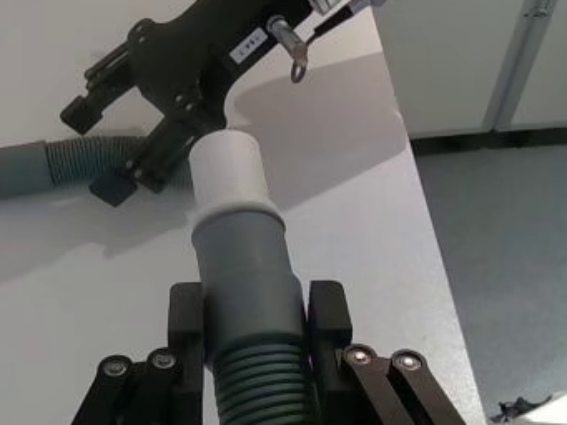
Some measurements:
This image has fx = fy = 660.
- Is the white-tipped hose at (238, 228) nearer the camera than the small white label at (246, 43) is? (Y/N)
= Y.
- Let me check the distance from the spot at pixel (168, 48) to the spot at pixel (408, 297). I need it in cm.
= 16.4
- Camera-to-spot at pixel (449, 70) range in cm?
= 112.3
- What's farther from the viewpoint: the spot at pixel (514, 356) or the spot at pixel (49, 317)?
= spot at pixel (514, 356)
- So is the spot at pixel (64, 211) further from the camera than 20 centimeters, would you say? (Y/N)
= Y.
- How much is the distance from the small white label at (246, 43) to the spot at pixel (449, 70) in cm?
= 87.1
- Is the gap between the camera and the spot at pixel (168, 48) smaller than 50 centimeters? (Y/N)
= Y.
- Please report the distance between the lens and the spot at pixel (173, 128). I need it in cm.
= 31.5
